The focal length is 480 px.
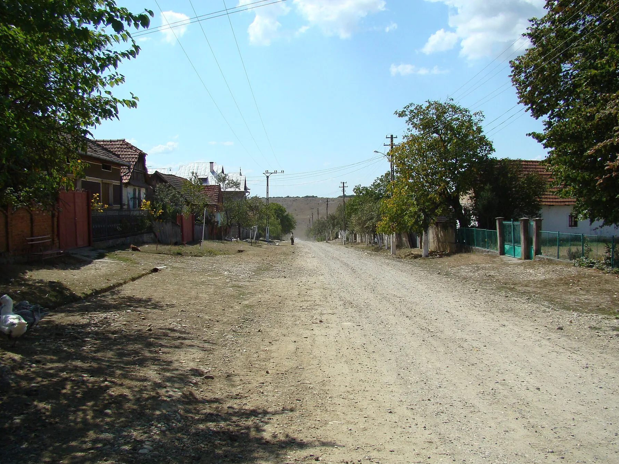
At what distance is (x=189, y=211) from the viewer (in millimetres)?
35068

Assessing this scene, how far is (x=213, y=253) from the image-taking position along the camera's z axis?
2701 cm

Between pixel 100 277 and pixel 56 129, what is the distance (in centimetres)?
537

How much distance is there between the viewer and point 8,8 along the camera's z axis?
5631 mm

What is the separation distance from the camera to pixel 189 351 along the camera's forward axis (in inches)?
289

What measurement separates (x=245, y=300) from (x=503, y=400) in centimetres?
792

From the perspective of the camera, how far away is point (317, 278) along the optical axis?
17974mm

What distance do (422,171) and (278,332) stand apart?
21.8 meters

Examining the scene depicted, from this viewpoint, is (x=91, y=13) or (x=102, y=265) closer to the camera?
(x=91, y=13)

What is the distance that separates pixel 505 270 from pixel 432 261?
25.9 ft

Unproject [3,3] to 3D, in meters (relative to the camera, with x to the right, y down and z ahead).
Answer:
(-3.69, -2.76, 5.87)

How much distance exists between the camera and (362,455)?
13.9 ft

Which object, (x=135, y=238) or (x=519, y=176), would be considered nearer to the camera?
(x=135, y=238)

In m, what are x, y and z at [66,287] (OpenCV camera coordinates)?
(-5.61, 1.27, 11.10)

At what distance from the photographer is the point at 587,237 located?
17.2 meters

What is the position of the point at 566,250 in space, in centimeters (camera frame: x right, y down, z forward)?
(992, 72, 1851)

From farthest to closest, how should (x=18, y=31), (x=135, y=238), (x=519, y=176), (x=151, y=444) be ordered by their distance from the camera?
(x=519, y=176)
(x=135, y=238)
(x=18, y=31)
(x=151, y=444)

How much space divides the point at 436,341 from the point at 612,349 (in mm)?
2734

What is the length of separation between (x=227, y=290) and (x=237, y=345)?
5985 millimetres

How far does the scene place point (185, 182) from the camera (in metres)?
36.7

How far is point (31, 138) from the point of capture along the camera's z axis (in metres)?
7.32

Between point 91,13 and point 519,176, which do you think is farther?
point 519,176

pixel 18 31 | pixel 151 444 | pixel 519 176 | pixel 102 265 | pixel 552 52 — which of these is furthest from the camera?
pixel 519 176
